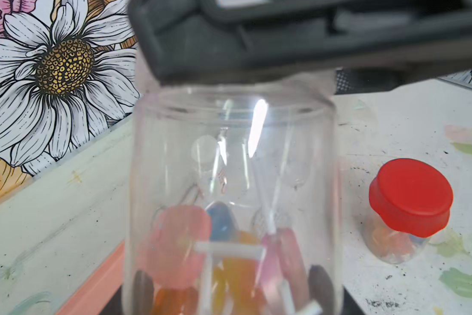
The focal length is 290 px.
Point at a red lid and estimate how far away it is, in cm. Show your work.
Location: (410, 190)
Edge pixels: (401, 231), (420, 161)
Span in pixels = √((420 − 401)² + (231 − 161)²) = 73 px
Real span ≈ 7.1 cm
Distance = focal length × real span ÷ span in pixels = 290 × 7.1 ÷ 73 = 28.2 cm
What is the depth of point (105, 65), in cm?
54.9
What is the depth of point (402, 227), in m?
0.276
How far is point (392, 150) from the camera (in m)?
0.446
